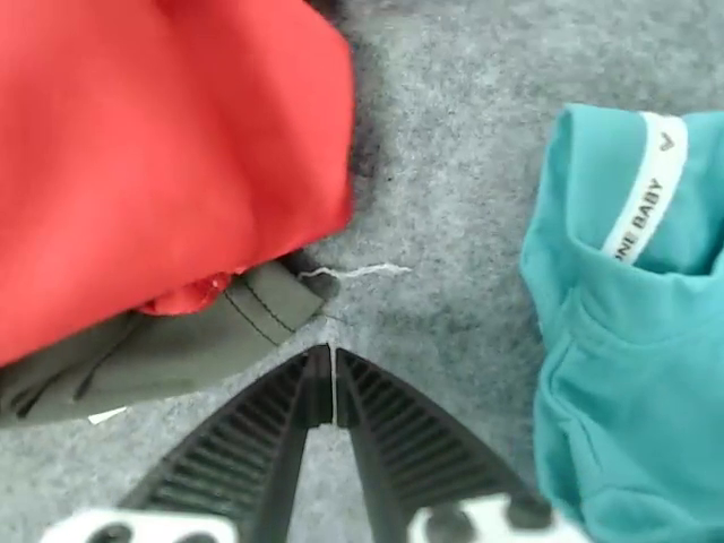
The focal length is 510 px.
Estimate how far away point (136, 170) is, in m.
0.092
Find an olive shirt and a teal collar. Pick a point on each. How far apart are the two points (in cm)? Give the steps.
Olive shirt: at (147, 352), depth ≈ 14.6 cm
Teal collar: at (634, 203), depth ≈ 12.7 cm
Gap in the image plane ≈ 13.5 cm
Depth gap = 14.6 − 12.7 = 1.9 cm
Distance = √(gap in the image plane² + depth gap²) = √(13.5² + 1.9²) = 13.6 cm
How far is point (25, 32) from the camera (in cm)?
8.5
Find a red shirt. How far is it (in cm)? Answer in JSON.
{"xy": [147, 147], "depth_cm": 9.3}
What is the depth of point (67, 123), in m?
0.087
